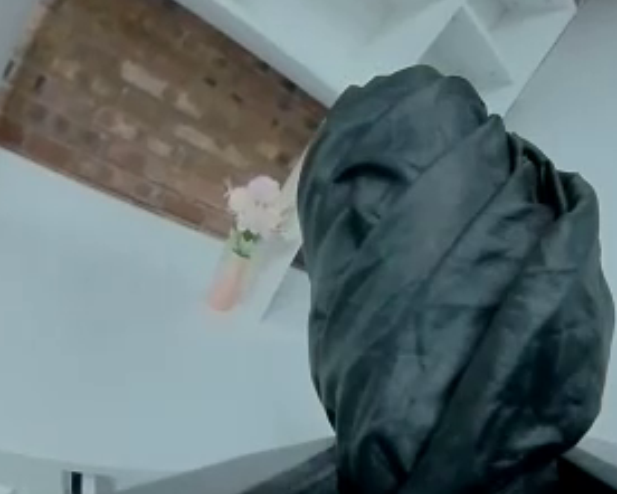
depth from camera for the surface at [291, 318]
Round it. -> Maybe 89 cm.
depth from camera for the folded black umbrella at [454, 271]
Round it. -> Maybe 8 cm.
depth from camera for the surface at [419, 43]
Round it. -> Maybe 61 cm.
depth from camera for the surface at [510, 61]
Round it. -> Maybe 74 cm.
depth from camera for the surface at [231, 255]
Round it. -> Maybe 75 cm.
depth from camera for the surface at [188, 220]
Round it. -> Maybe 94 cm.
